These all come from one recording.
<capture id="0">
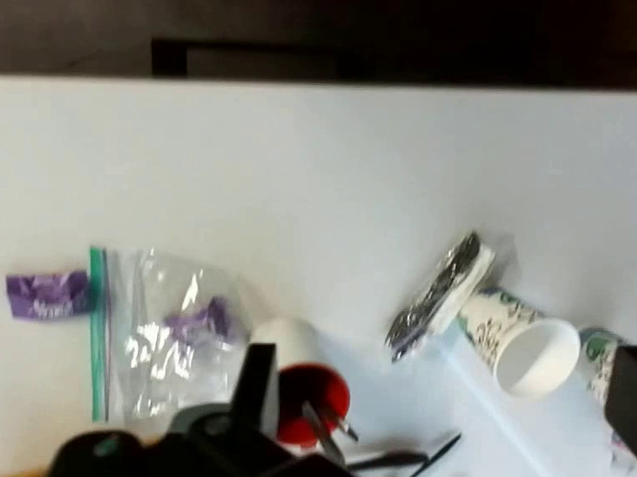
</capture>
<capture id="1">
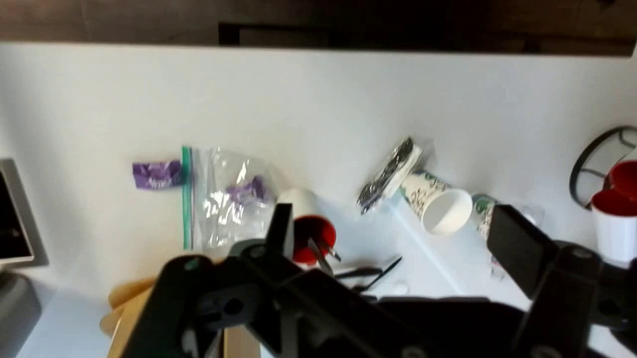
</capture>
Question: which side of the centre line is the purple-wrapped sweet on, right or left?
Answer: left

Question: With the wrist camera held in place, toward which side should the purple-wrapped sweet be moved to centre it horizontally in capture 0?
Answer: right

